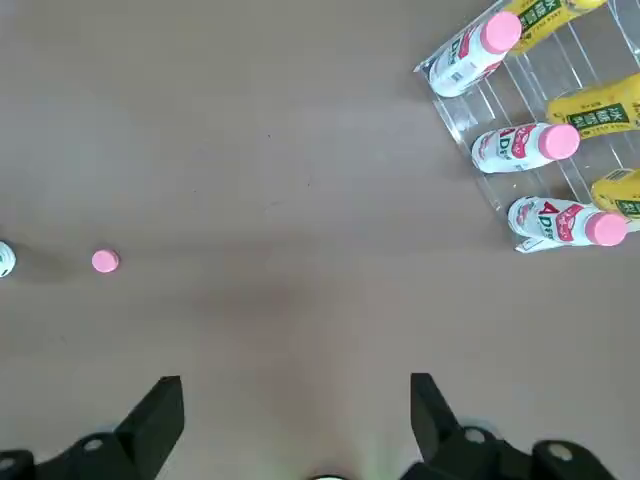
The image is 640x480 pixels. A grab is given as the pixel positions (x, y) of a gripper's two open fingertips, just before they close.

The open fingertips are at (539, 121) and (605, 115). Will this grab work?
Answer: No

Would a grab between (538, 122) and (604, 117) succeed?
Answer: No

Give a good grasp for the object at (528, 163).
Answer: [[537, 115], [541, 172]]

